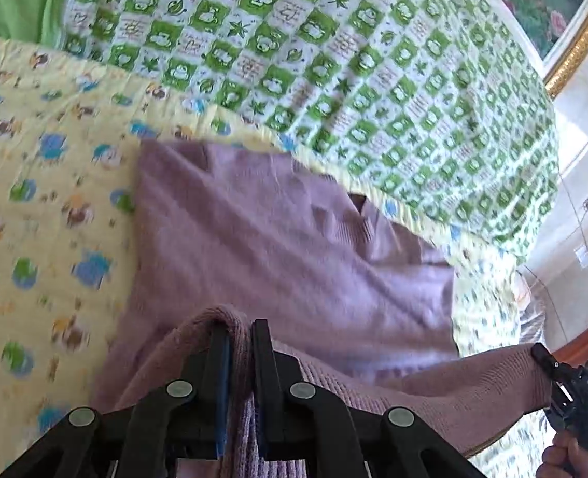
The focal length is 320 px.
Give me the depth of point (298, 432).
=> 67 mm
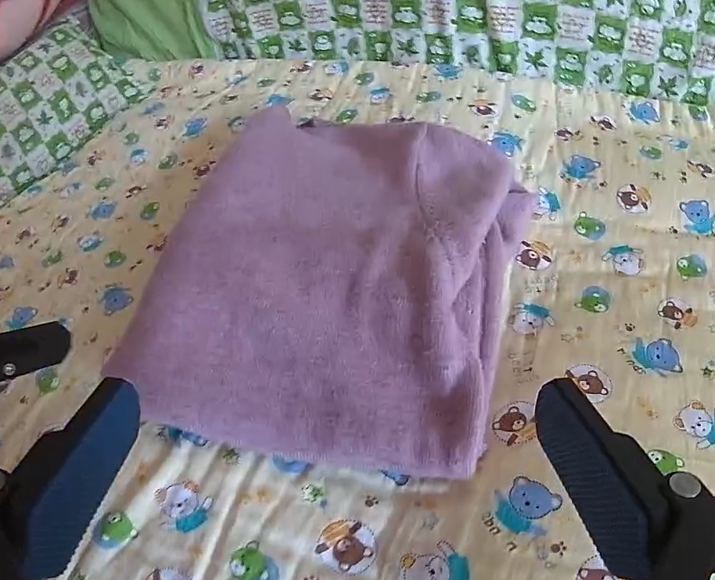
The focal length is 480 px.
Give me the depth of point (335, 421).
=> 234 mm
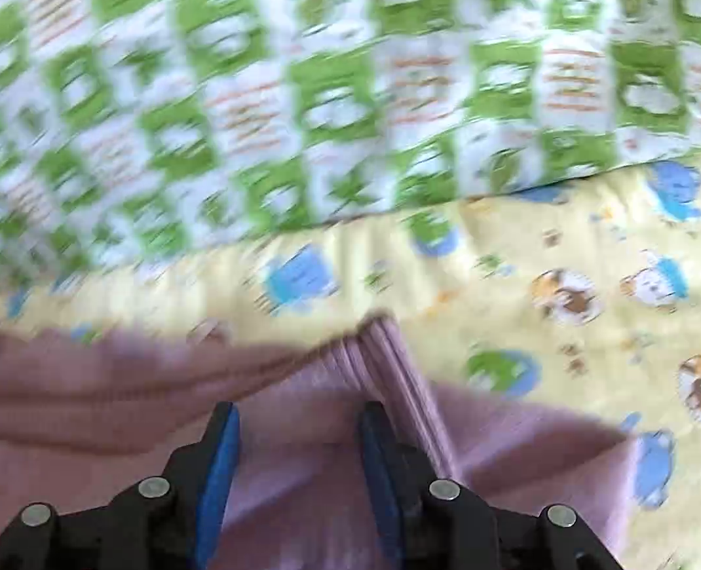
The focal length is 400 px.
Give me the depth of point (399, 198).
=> 194 mm
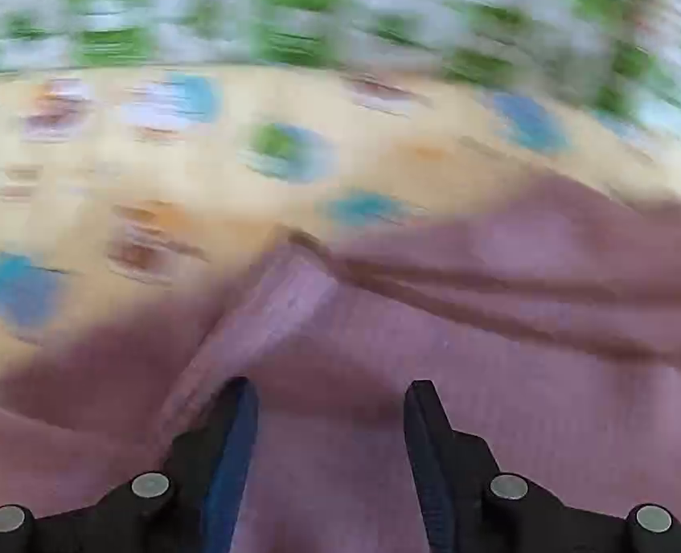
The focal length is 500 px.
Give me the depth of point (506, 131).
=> 181 mm
